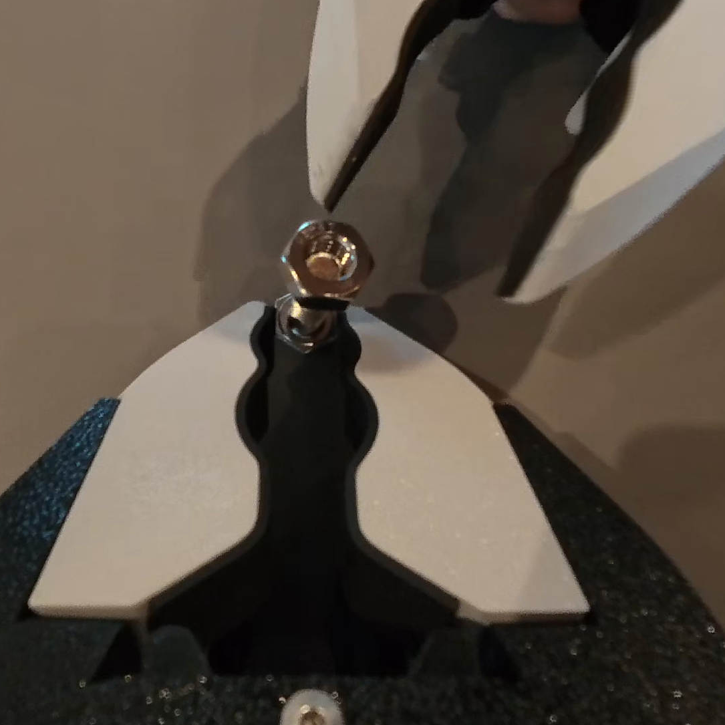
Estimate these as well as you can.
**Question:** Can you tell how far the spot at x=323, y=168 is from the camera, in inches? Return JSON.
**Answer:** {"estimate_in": 3.9}

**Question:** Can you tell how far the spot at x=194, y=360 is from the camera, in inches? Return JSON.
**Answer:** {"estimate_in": 4.0}

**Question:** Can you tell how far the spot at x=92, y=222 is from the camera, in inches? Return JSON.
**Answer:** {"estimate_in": 5.6}

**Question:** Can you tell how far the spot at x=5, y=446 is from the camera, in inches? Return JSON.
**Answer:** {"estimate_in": 4.9}

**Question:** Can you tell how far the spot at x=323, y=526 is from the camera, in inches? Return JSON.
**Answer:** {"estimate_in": 5.4}

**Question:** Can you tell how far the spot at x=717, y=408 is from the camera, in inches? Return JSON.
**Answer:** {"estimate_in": 6.5}

